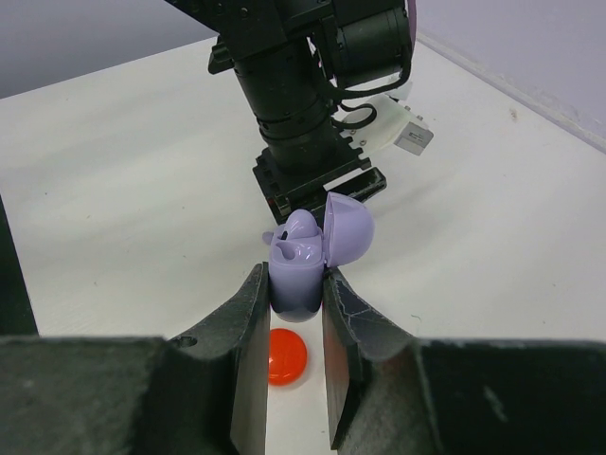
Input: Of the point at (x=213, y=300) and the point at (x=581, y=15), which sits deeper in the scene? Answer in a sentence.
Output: Of the point at (x=213, y=300) and the point at (x=581, y=15), the more remote from the camera is the point at (x=581, y=15).
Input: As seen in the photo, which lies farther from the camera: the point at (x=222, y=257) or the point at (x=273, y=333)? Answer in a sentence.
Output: In terms of distance to the camera, between the point at (x=222, y=257) and the point at (x=273, y=333) the larger belongs to the point at (x=222, y=257).
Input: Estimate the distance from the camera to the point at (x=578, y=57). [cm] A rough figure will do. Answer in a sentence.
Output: From the lens, the point at (x=578, y=57) is about 49 cm away.
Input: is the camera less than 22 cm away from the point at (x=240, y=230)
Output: Nope.
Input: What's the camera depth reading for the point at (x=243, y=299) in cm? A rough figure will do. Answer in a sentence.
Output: Relative to the camera, the point at (x=243, y=299) sits at a depth of 10 cm.
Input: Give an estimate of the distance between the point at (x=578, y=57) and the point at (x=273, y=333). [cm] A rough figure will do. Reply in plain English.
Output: Straight-line distance, the point at (x=578, y=57) to the point at (x=273, y=333): 54 cm.
